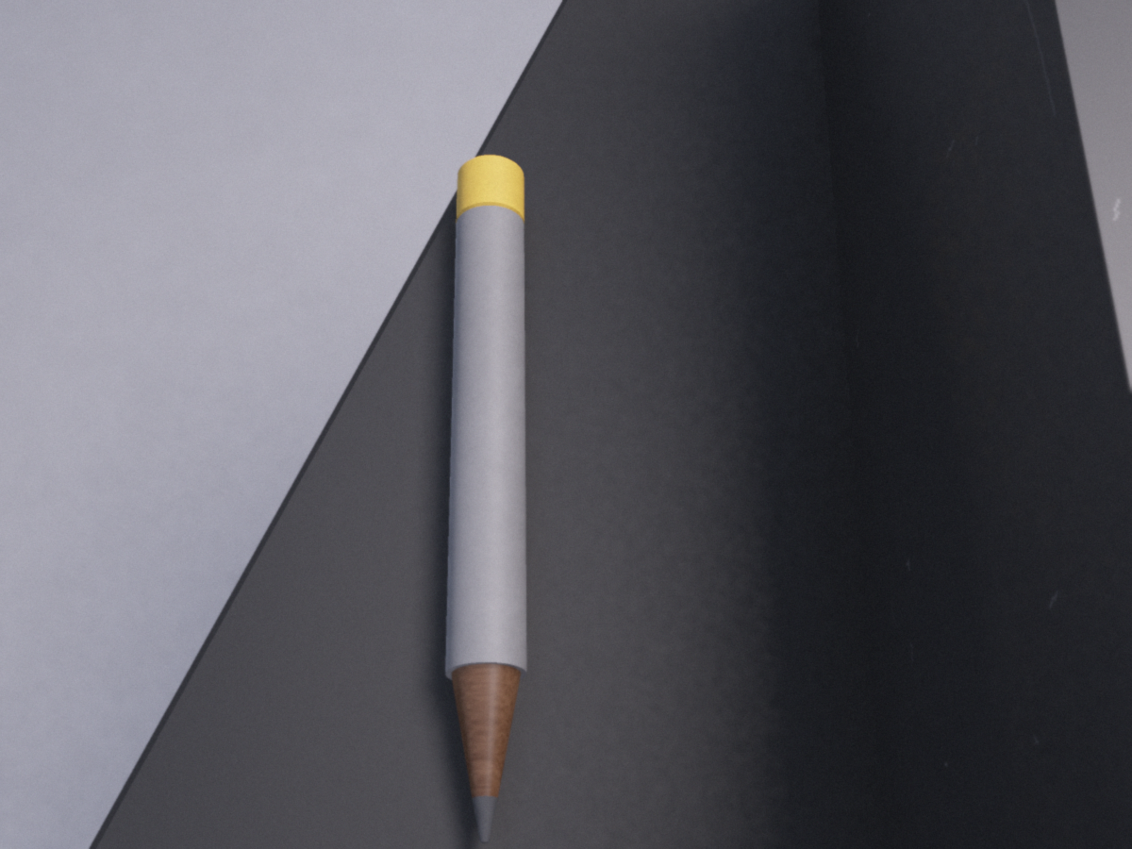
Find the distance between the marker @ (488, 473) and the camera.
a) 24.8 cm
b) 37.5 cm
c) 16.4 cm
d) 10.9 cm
a
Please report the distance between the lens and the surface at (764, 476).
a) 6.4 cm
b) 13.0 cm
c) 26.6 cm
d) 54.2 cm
c
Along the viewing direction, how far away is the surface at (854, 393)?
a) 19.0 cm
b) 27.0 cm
b
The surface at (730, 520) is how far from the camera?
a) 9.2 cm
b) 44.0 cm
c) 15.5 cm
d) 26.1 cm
d
